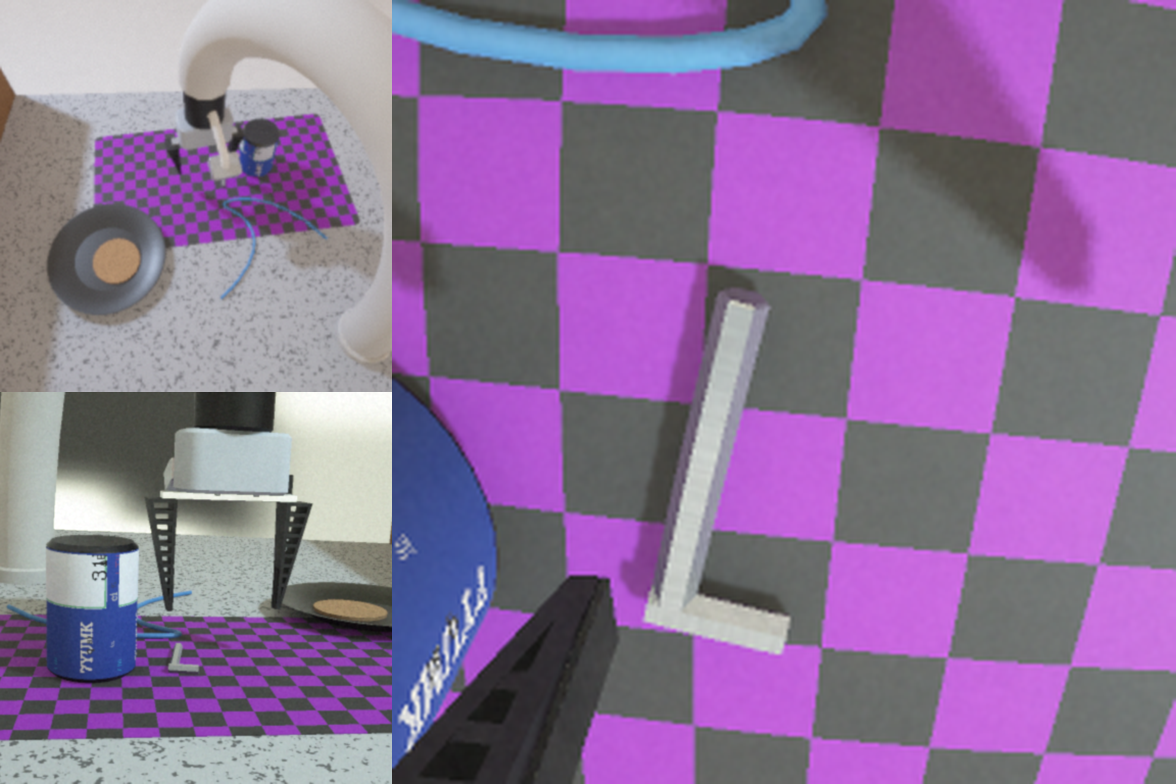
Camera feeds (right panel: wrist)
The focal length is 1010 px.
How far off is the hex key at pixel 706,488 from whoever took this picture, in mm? 163 millimeters
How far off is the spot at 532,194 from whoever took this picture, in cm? 15.2 centimeters
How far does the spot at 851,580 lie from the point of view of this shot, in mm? 177 millimeters
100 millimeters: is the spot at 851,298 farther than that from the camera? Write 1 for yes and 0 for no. 1
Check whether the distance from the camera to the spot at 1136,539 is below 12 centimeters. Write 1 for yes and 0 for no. 0
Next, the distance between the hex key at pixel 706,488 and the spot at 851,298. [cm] 3.9 centimeters
